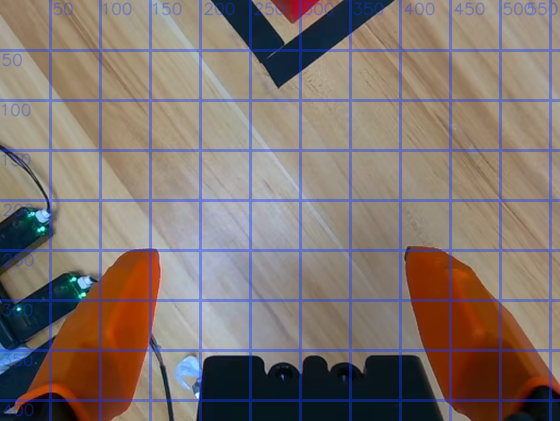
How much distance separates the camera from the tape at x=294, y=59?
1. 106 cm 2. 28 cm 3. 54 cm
2.
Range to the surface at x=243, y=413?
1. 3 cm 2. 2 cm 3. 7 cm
3.
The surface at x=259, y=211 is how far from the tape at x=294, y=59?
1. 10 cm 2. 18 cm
1.
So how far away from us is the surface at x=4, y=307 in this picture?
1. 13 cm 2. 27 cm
2.
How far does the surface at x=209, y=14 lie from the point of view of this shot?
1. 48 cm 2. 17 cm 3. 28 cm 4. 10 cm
3.
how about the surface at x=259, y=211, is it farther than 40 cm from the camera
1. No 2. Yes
1.
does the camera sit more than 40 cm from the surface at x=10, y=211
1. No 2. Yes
1.
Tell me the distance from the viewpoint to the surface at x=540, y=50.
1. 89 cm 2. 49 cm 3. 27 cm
3.
